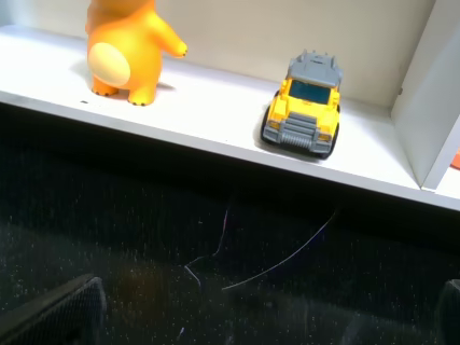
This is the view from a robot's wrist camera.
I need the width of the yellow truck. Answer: about 52mm
